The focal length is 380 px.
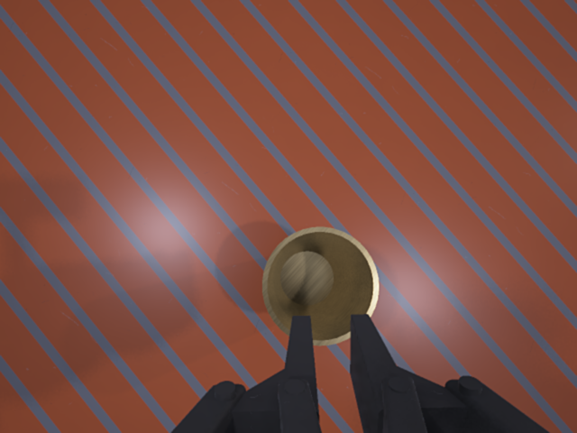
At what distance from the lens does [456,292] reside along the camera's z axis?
31.6 centimetres

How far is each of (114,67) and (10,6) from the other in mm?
102

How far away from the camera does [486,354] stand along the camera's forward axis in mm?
312

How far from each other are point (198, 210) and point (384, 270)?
6.34 inches

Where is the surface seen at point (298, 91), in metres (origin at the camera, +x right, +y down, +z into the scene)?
(0.009, -0.108, 0.327)

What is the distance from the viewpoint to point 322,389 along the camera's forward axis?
302 millimetres

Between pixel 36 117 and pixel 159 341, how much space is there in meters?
0.209

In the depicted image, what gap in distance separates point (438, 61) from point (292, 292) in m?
0.240

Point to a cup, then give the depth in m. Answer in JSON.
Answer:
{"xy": [320, 282], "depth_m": 0.307}

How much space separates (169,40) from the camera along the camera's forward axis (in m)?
0.326

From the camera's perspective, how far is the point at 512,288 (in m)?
0.319

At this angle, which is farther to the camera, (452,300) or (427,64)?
(427,64)

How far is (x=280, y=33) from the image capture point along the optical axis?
1.089ft

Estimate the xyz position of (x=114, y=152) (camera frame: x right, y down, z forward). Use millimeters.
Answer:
(-144, -52, 313)

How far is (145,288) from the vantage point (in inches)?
11.91

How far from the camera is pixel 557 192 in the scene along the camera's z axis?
0.330 metres

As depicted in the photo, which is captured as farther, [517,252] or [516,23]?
[516,23]

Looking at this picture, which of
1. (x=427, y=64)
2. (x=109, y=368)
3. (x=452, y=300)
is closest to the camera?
(x=109, y=368)
